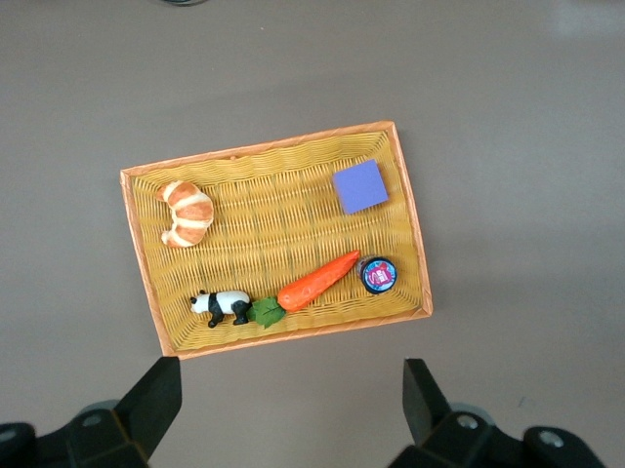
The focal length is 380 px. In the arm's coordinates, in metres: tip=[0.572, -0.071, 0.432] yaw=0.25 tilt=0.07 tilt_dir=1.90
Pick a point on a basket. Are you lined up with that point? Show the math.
Basket: at (280, 224)
Going straight down, the gripper lands at: (311, 274)
Gap right in the picture: about -0.045 m
Gap up in the picture: about 0.077 m
Picture right, in the arm's axes = (cos(yaw), sin(yaw)) = (cos(0.25), sin(0.25)) = (0.969, 0.247)
Picture up, in the arm's axes = (-sin(yaw), cos(yaw)) = (-0.247, 0.969)
Move = gap right * picture right + gap up * picture up = -0.045 * (0.969, 0.247) + 0.077 * (-0.247, 0.969) = (-0.063, 0.063) m
Goal = tip + move = (0.572, -0.071) + (-0.063, 0.063) = (0.509, -0.008) m
Distance to move = sqrt((-0.063)^2 + 0.063^2) = 0.089 m
Lined up (within 0.02 m)? 0.089 >= 0.02, so no
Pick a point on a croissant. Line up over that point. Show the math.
Croissant: at (191, 205)
Going straight down, the gripper lands at: (311, 274)
Gap right in the picture: about -0.168 m
Gap up in the picture: about 0.106 m
Picture right, in the arm's axes = (cos(yaw), sin(yaw)) = (cos(0.25), sin(0.25)) = (0.969, 0.247)
Picture up, in the arm's axes = (-sin(yaw), cos(yaw)) = (-0.247, 0.969)
Move = gap right * picture right + gap up * picture up = -0.168 * (0.969, 0.247) + 0.106 * (-0.247, 0.969) = (-0.189, 0.061) m
Goal = tip + move = (0.572, -0.071) + (-0.189, 0.061) = (0.383, -0.010) m
Distance to move = sqrt((-0.189)^2 + 0.061^2) = 0.199 m
Already lined up (within 0.02 m)? 0.199 >= 0.02, so no
